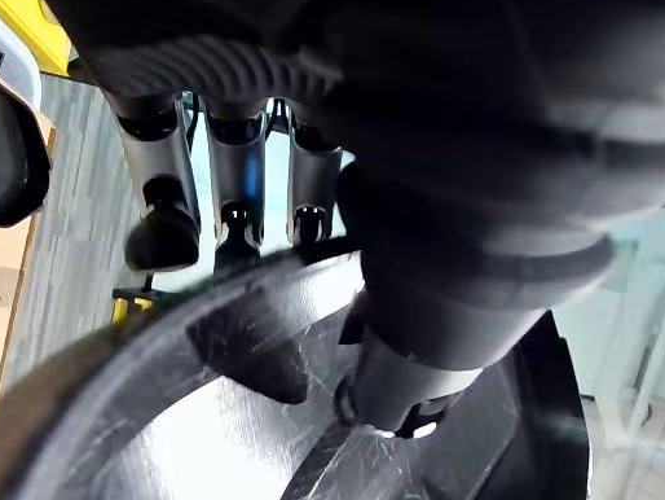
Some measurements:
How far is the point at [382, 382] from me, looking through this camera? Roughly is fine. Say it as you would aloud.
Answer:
Ten centimetres
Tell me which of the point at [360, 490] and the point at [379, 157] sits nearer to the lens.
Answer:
The point at [379, 157]
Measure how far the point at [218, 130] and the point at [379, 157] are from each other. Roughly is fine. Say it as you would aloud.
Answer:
Seven centimetres
